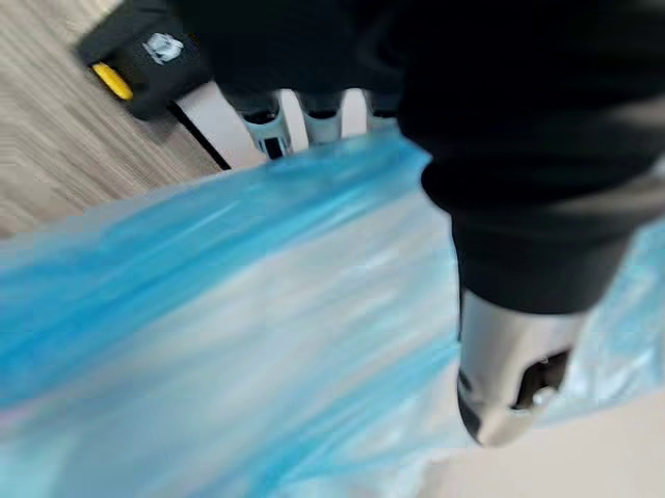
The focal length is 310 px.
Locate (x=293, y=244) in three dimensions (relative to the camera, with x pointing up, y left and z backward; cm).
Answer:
(0.6, 2.1, -13.6)

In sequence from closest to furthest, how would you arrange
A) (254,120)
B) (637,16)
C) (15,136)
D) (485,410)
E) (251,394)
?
(637,16) → (485,410) → (254,120) → (251,394) → (15,136)

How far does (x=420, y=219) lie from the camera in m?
0.131

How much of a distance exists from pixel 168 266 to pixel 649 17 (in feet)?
0.485

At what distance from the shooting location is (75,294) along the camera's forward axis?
0.370ft

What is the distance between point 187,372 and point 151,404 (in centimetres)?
1.7

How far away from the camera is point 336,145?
0.124m

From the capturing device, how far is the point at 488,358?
0.208 ft

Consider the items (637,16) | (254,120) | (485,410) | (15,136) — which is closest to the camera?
(637,16)

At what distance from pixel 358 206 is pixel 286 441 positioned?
0.107 meters

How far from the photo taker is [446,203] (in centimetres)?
5.3

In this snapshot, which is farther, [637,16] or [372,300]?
[372,300]

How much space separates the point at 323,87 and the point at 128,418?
0.134 meters

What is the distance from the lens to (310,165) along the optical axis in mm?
126

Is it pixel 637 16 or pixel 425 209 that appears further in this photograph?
pixel 425 209

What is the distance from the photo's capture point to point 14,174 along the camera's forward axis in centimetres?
68.0

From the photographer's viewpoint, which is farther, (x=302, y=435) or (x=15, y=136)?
(x=15, y=136)

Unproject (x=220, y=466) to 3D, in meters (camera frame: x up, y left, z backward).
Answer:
(-0.085, 0.049, -0.129)

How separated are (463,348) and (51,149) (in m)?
1.081

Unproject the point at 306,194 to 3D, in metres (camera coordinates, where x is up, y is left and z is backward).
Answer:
(0.027, 0.015, -0.131)

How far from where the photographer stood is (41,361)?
0.111 meters

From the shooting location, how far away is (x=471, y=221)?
5.1 centimetres
